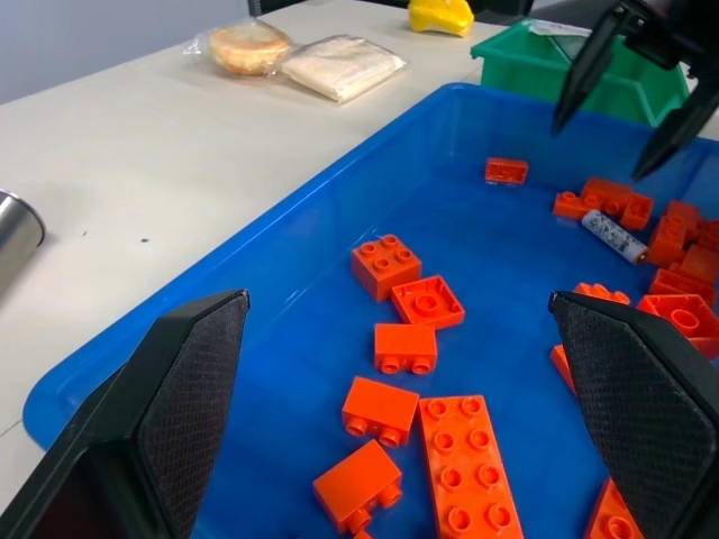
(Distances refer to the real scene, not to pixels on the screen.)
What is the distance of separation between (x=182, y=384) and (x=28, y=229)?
0.930 feet

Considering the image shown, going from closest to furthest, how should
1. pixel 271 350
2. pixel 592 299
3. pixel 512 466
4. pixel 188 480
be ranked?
pixel 188 480, pixel 592 299, pixel 512 466, pixel 271 350

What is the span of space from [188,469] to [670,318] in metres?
0.24

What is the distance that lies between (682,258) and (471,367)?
161 mm

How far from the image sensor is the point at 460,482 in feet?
0.56

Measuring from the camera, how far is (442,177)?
35.1 centimetres

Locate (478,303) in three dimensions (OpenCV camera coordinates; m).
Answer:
(0.069, 0.018, 0.253)

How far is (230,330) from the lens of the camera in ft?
0.29

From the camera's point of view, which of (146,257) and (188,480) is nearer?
(188,480)

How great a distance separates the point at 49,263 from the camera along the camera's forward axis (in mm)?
292

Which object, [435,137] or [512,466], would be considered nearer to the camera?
[512,466]

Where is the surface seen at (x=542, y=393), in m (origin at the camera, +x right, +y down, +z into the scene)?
(0.088, 0.058, 0.210)

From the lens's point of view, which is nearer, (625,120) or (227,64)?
(625,120)

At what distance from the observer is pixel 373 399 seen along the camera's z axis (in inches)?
7.70

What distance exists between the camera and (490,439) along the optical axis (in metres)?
0.18

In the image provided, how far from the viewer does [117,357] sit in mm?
169

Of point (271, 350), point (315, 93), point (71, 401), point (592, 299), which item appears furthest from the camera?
point (315, 93)

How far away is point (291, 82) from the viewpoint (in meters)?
0.51

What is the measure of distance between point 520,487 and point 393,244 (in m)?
0.14

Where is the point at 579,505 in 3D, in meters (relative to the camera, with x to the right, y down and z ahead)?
(0.089, 0.094, 0.175)

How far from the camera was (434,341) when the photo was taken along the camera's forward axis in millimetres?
218

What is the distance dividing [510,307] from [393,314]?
0.07 m

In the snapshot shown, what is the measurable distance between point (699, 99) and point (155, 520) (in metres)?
0.32
